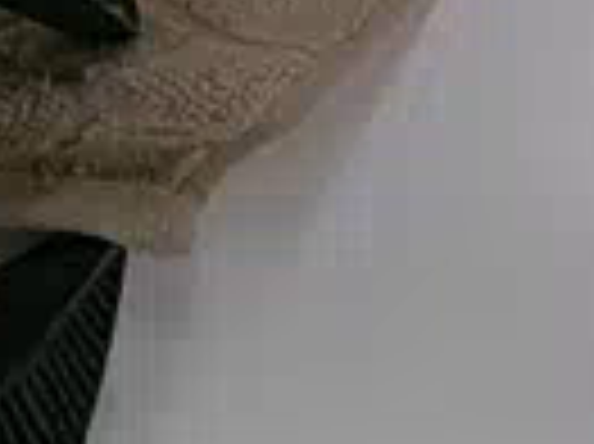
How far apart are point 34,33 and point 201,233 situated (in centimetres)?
5.3

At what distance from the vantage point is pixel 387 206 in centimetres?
23.2

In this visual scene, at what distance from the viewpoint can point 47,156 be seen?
0.200 m

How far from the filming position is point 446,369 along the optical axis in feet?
0.761

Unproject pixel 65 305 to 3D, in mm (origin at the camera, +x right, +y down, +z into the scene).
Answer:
(-39, 14, 184)

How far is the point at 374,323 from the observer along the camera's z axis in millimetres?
228

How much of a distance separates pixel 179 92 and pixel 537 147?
3.73 inches

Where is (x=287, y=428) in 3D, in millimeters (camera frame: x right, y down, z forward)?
(-1, 44, 219)

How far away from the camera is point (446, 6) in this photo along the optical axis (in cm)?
24.2

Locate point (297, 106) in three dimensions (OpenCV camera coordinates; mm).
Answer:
(1, -26, 222)

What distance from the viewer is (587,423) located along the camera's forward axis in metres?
0.241

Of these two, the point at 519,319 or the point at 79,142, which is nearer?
the point at 79,142

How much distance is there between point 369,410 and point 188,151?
71 mm

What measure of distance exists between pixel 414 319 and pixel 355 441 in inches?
1.20

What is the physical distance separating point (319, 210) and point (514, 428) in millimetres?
71

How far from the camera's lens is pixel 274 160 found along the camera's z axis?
0.738 feet

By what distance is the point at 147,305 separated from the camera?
214 millimetres

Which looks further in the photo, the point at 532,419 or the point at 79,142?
the point at 532,419

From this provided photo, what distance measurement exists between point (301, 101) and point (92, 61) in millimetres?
45

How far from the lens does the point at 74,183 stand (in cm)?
20.2
